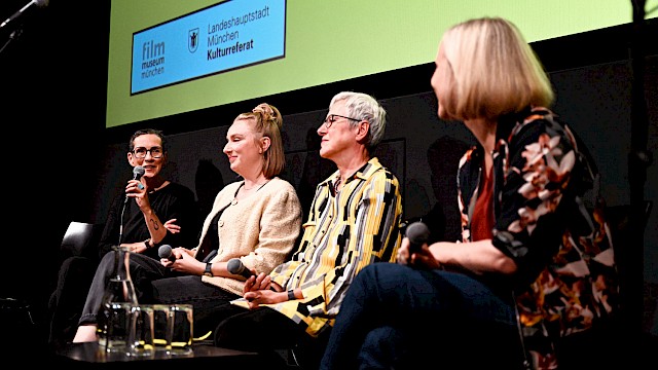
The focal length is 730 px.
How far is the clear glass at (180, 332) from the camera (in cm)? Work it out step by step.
Endpoints: (182, 304), (181, 353)
Real size ≈ 11.9 cm
Size in the image = √((182 − 181)² + (353 − 304)²) = 49 px
Distance from the camera = focal length × real size / size in the image = 730 × 11.9 / 49 = 177.3 cm
